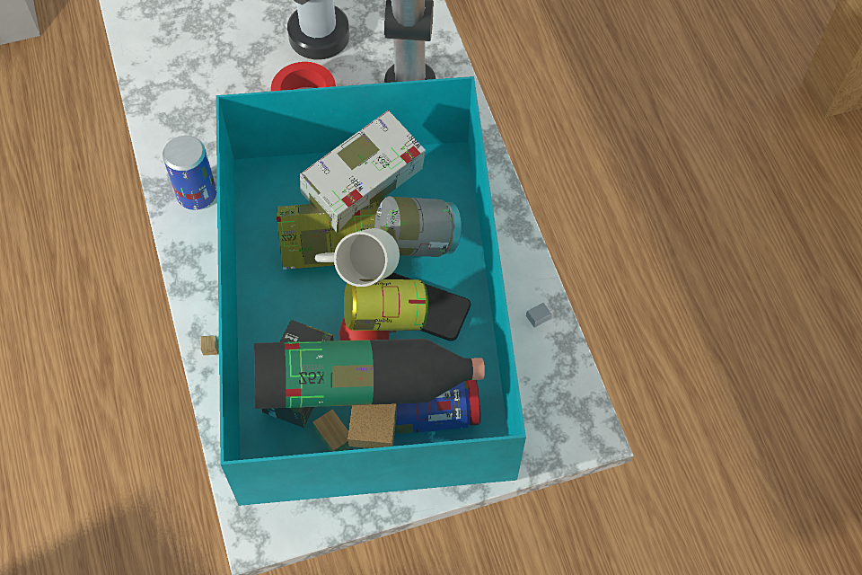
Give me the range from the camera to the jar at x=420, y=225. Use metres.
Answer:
1.73
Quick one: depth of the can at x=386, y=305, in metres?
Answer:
1.66
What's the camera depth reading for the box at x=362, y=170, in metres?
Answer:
1.77
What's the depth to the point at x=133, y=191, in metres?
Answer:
2.84
